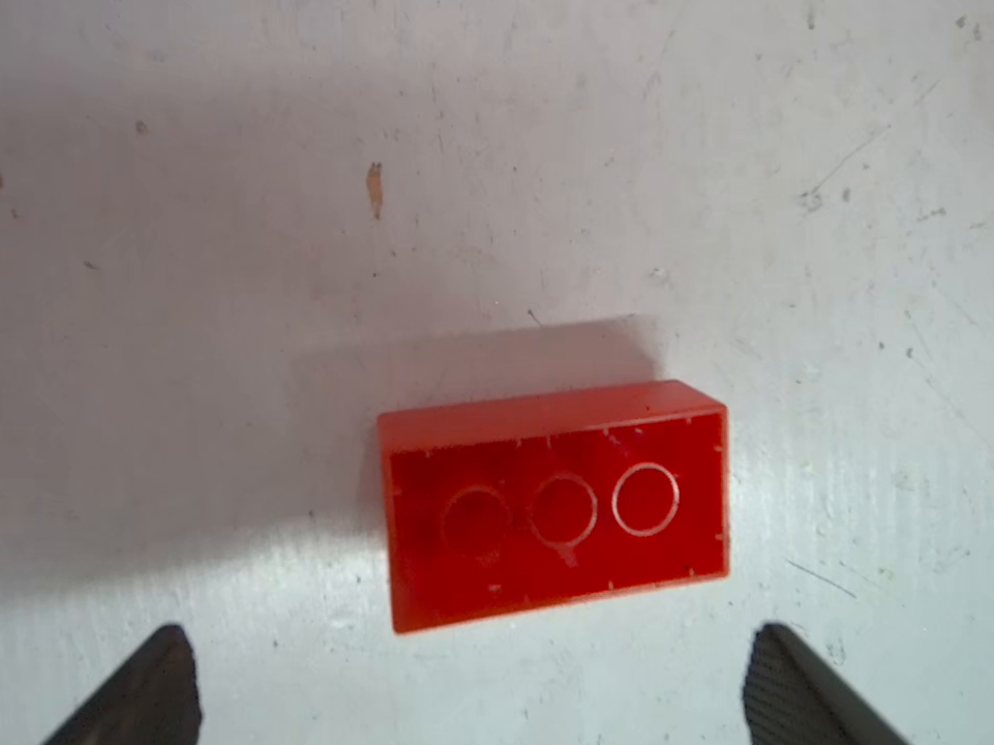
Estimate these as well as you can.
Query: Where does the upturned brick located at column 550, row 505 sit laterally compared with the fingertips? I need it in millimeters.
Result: Right by 15 millimetres.
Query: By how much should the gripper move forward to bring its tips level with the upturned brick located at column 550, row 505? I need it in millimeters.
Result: 34 millimetres.
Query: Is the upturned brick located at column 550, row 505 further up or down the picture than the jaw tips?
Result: Up.
